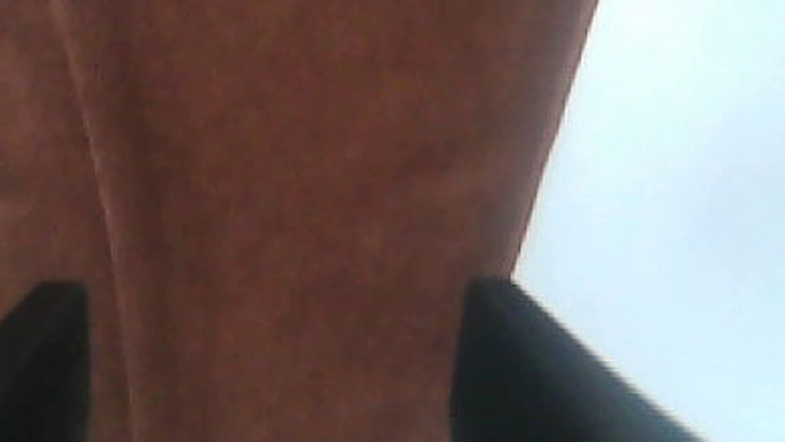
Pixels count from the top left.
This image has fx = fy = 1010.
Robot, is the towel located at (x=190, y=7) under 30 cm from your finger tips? yes
